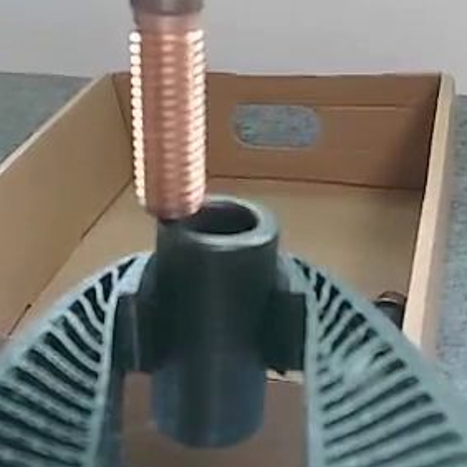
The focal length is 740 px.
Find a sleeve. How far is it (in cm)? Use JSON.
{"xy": [211, 340], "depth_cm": 11.5}
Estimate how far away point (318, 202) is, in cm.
38.7
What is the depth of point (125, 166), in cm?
41.1
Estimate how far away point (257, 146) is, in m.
0.398
